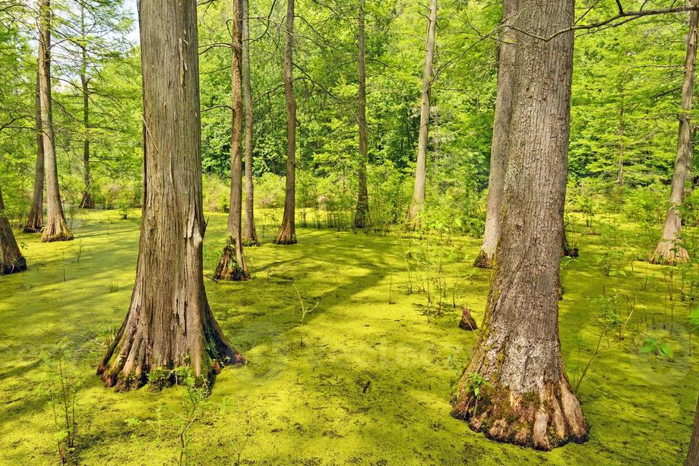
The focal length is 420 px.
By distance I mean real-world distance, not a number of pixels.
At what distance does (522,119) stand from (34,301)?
604cm

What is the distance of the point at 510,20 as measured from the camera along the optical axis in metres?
2.56

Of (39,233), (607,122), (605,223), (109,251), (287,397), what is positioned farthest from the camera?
(607,122)

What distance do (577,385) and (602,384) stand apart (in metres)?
0.51

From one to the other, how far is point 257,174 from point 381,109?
740cm

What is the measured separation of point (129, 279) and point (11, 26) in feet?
26.6

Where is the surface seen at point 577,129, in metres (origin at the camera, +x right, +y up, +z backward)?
(9.99, 4.72, -19.32)

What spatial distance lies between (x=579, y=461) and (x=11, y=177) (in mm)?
15257

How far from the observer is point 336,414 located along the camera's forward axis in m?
3.17

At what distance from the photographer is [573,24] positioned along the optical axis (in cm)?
298

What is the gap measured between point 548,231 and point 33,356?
4.53 meters

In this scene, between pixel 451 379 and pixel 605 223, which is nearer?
pixel 451 379

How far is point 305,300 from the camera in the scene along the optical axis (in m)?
5.71

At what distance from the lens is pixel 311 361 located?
3986 millimetres

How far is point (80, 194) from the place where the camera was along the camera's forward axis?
54.2 feet

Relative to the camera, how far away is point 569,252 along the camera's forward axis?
8.10 m

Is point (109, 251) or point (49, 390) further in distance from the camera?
point (109, 251)

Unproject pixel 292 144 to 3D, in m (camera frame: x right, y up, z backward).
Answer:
(-1.32, 1.99, -9.00)

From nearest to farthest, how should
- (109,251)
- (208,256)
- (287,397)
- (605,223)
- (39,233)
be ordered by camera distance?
(287,397) < (208,256) < (109,251) < (39,233) < (605,223)

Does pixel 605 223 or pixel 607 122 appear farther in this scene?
pixel 607 122

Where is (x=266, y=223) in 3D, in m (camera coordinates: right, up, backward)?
(-2.61, 0.33, -12.48)

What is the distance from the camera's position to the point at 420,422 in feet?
10.3

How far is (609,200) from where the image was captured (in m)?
12.8
